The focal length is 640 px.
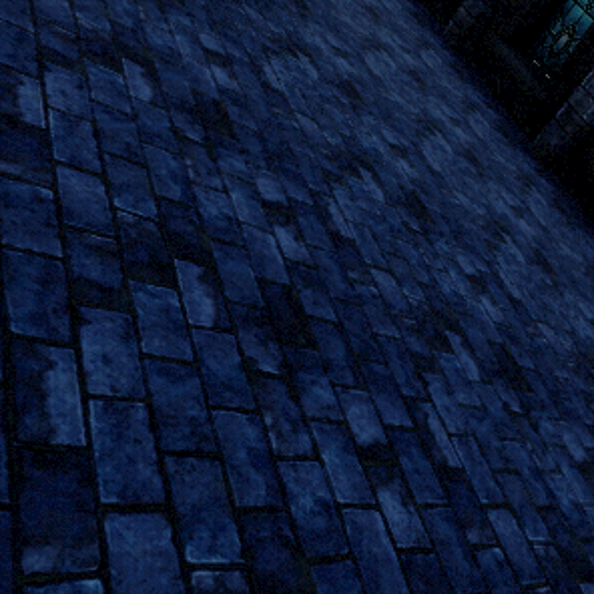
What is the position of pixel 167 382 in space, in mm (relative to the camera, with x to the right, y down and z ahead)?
(-396, 287, 2159)

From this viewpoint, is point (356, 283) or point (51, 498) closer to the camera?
point (51, 498)

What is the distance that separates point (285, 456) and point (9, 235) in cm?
111

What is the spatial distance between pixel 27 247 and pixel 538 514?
2.22m

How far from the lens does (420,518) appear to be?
2240 millimetres

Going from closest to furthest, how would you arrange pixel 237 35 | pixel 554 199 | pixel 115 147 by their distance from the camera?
pixel 115 147
pixel 237 35
pixel 554 199

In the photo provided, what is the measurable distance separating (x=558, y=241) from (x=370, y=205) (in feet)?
9.37

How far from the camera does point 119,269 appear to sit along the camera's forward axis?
2.46m

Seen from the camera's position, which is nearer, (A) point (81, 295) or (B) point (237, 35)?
(A) point (81, 295)

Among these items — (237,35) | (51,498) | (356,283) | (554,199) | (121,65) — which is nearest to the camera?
(51,498)

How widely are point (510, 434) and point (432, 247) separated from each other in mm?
1542

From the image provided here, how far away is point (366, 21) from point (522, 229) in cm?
349

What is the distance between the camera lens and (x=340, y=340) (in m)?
2.84

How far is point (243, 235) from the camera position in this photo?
3.06m

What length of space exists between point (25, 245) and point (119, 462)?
33.2 inches

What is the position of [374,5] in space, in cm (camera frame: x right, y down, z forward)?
(107, -361, 881)

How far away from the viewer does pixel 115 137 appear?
310 cm

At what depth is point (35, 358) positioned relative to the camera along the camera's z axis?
6.52ft

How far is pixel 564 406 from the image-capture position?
11.7 feet

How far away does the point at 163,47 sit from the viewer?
409 cm

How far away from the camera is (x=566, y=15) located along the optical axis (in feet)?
29.7

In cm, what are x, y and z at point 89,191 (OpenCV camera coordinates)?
(-74, -36, 271)

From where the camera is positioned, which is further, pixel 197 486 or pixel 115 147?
pixel 115 147
